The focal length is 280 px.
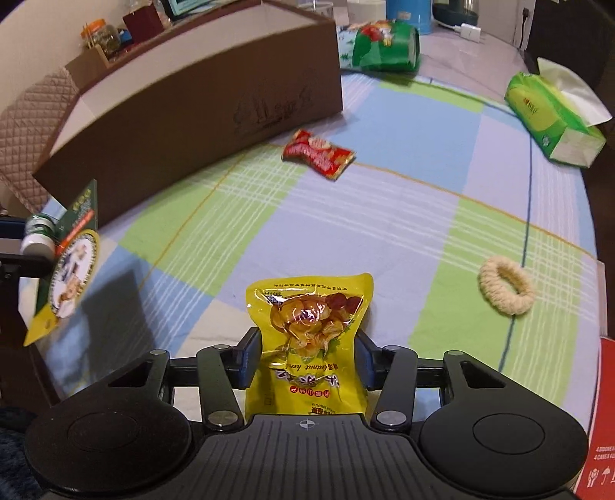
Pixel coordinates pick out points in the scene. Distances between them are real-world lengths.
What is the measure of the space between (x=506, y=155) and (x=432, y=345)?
23.9cm

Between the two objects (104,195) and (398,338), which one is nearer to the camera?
(398,338)

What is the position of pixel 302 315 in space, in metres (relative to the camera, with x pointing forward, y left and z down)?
(0.147, 0.002, 0.026)

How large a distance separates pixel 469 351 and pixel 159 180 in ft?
1.092

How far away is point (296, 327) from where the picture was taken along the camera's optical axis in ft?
0.476

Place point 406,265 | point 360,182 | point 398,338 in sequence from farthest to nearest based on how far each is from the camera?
point 360,182
point 406,265
point 398,338

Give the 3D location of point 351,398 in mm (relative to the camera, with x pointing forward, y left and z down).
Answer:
(132, -22, 66)

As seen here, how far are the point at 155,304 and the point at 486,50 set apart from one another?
769 millimetres

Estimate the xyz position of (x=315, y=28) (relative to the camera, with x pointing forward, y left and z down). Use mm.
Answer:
(196, -8, -218)

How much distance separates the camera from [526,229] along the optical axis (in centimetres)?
20.8

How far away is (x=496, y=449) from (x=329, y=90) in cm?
32.0

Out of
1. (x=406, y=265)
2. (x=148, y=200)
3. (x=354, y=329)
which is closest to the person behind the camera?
(x=354, y=329)

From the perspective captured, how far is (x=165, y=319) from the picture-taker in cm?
21.5

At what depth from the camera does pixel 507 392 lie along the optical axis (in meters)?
0.057

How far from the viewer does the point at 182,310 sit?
216mm

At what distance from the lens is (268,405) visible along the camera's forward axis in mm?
132

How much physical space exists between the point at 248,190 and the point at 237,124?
74 millimetres

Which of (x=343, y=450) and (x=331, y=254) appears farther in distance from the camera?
(x=331, y=254)

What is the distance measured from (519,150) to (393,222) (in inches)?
8.24

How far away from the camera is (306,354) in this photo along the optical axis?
13.8cm

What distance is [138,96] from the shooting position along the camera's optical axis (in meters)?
0.189

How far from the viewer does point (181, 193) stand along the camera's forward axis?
27.9 centimetres

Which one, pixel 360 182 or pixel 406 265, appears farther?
pixel 360 182
